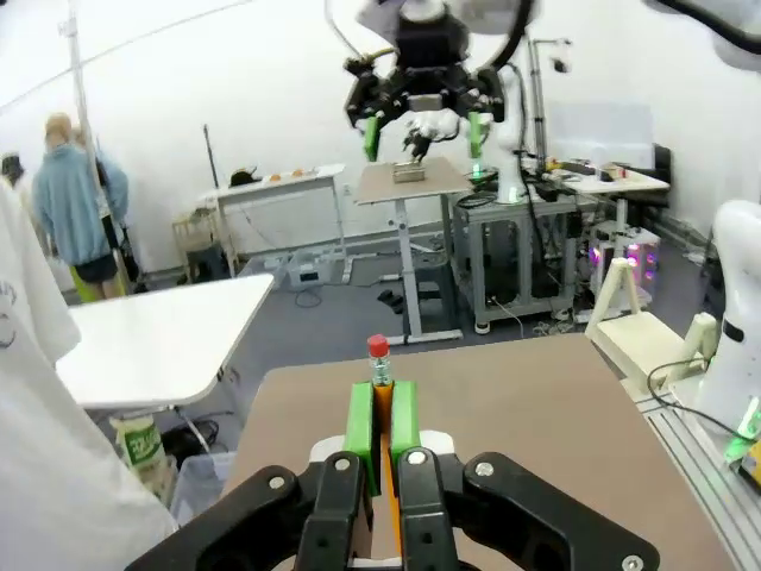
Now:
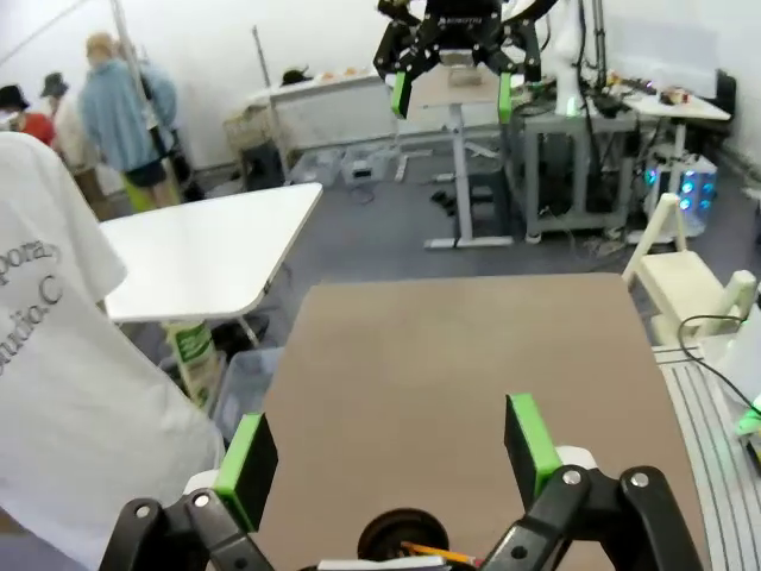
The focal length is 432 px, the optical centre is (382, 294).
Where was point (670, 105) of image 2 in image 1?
[609, 181]
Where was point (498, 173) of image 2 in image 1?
[445, 266]
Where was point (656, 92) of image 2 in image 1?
[595, 171]
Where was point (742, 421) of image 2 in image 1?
[729, 450]
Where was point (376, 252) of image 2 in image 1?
[326, 352]
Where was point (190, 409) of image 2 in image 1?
[145, 492]
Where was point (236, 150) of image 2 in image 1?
[183, 253]
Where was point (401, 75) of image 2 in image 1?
[372, 119]
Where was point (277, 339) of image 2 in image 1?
[228, 444]
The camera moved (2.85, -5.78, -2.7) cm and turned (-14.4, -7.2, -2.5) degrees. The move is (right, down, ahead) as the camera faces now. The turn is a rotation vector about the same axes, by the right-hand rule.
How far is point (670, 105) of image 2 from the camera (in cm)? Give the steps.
Same point in image 1: (609, 181)
Lens distortion: too large to triangulate
Depth by eye ~ 186.1 cm
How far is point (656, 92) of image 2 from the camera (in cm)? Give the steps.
Same point in image 1: (595, 171)
Lens distortion: too large to triangulate
Depth by eye ~ 206.0 cm
